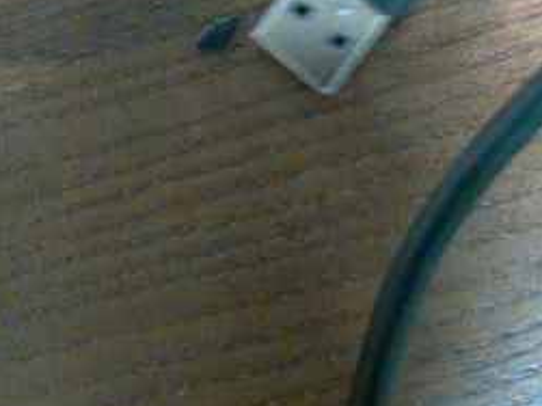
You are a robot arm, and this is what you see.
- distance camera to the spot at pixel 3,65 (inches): 3.9
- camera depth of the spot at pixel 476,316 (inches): 3.7
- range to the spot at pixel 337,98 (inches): 3.8
